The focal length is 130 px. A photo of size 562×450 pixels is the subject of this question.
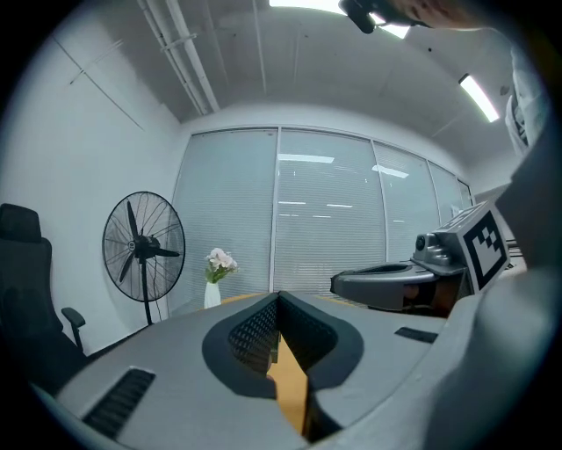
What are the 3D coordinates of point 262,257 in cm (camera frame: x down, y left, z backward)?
(27.2, 15.1, -109.1)

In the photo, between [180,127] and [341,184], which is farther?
[180,127]

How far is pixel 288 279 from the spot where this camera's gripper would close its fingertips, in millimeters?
1036

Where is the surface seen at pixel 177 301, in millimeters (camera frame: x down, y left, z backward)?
(761, 1028, -1017)

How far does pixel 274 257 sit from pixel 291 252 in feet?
0.504

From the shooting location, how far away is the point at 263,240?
1.112 meters

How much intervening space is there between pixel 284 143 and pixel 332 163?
20.86 inches

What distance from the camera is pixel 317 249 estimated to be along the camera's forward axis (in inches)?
43.22

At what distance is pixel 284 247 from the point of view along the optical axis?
1102mm

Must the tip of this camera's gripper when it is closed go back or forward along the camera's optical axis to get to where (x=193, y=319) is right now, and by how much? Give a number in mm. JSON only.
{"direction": "back", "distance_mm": 53}

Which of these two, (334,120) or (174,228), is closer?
(174,228)

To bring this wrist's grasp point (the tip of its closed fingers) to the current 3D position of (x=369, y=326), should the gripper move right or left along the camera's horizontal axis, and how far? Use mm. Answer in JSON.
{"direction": "right", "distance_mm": 34}

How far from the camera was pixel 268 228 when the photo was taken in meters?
1.127

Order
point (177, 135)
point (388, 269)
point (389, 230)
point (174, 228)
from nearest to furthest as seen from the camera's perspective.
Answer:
1. point (388, 269)
2. point (174, 228)
3. point (389, 230)
4. point (177, 135)

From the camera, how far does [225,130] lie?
128.5 cm

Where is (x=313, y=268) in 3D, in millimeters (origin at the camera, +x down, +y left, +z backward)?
(370, -279, -1074)

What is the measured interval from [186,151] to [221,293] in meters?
1.605

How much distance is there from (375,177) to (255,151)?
1.297 m

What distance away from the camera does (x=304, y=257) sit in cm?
108.9

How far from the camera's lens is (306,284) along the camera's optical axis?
1054 mm

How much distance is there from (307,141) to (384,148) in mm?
997

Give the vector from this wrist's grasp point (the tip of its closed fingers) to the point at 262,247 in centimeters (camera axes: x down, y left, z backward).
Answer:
(13.8, 16.0, -99.3)

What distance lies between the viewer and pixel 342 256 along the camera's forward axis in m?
1.087

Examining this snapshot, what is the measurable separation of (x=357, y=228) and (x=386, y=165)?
89.6 cm

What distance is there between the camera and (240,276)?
1.065 meters

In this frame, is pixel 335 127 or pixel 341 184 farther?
pixel 335 127

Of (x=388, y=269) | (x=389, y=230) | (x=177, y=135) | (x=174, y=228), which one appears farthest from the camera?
(x=177, y=135)
